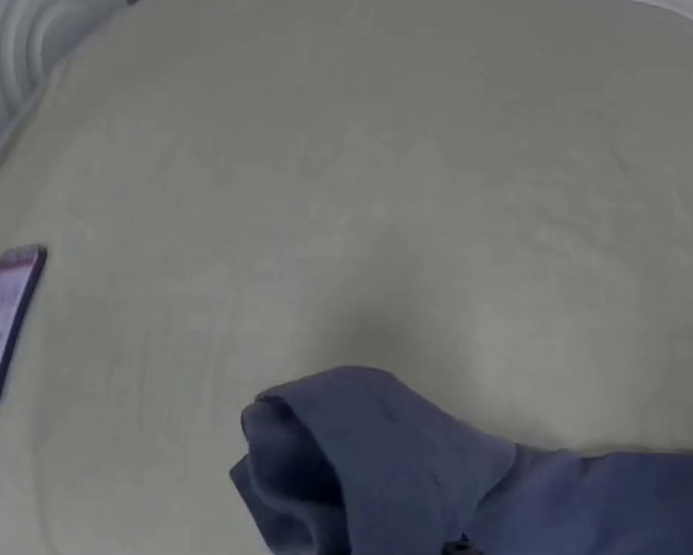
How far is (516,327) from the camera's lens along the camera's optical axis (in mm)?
312

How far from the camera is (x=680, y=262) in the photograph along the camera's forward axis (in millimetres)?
322

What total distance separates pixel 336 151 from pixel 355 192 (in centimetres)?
7.2

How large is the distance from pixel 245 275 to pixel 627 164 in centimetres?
41.3

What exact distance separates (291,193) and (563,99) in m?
0.361

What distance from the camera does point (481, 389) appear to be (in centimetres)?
29.0

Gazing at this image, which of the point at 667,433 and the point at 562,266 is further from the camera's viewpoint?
the point at 562,266

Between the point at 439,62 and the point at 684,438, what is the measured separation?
54.8 cm

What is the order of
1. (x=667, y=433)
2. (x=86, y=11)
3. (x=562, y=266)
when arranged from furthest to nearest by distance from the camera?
(x=86, y=11) → (x=562, y=266) → (x=667, y=433)

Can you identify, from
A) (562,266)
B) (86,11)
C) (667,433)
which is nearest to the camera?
(667,433)

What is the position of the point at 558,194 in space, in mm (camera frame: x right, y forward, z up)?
(201, 387, 85)

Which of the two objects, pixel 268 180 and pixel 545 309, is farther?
pixel 268 180

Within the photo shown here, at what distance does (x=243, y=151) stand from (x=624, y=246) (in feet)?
1.358

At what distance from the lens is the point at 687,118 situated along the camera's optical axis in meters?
0.458

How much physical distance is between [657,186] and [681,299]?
149 mm

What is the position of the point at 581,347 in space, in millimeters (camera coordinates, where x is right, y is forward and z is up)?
(175, 293, -50)

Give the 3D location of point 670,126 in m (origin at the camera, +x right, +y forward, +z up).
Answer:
(0.408, 0.446, 0.213)

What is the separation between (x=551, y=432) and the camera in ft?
0.861

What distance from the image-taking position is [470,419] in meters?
0.280

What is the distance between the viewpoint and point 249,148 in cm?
49.6

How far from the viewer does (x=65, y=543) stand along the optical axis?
0.932 ft

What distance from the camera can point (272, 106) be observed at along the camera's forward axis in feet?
1.784
